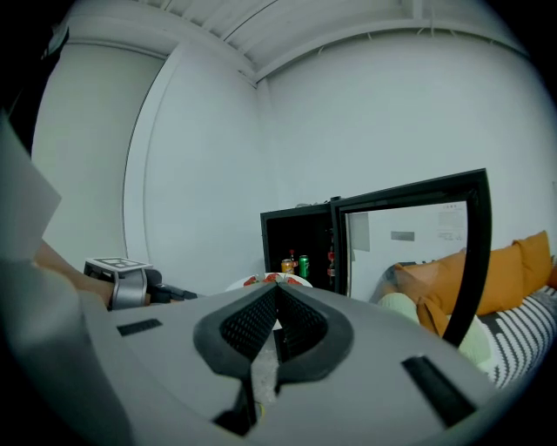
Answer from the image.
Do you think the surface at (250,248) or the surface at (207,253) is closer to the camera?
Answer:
The surface at (207,253).
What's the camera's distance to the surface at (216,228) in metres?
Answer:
0.734 m.
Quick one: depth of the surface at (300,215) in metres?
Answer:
0.524 m.
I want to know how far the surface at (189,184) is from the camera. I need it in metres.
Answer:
0.634 m.
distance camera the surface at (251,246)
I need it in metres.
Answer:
0.898 m.
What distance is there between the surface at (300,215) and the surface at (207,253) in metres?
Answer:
0.562 m.
